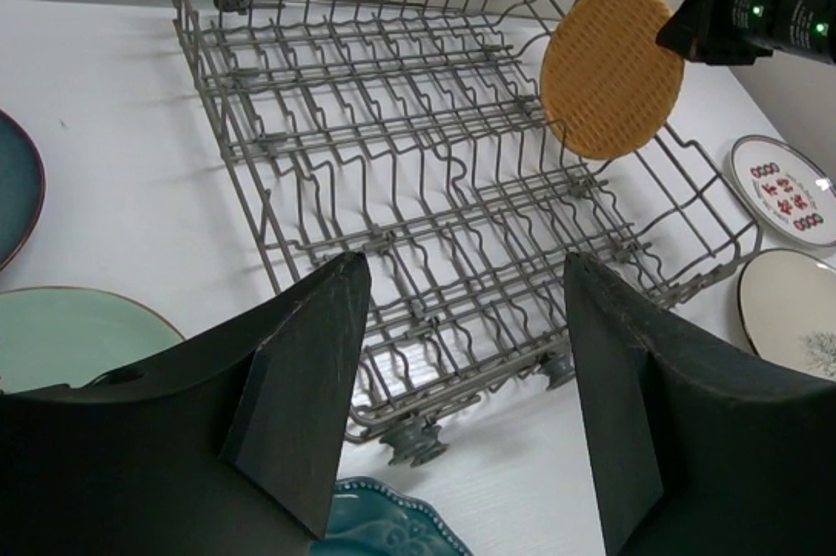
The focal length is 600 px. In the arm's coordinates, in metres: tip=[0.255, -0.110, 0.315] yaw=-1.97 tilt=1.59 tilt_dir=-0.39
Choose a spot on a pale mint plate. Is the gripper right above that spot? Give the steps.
Pale mint plate: at (68, 334)
Going straight down, the gripper lands at: (305, 526)
Error right in the image ~ -0.172 m
Error up in the image ~ 0.097 m
Image right, in the arm's axes = (cos(yaw), sin(yaw)) = (cos(-1.97), sin(-1.97)) = (-0.389, -0.921)
Image up, in the arm's axes = (-sin(yaw), cos(yaw)) = (0.921, -0.389)
Move = error right * image right + error up * image up = -0.172 * (-0.389, -0.921) + 0.097 * (0.921, -0.389) = (0.156, 0.121) m
New position = tip + move = (0.255, -0.110) + (0.156, 0.121) = (0.411, 0.011) m
Distance to move = sqrt(0.156**2 + 0.121**2) = 0.197 m
Lined up (within 0.02 m)? 0.197 >= 0.02, so no
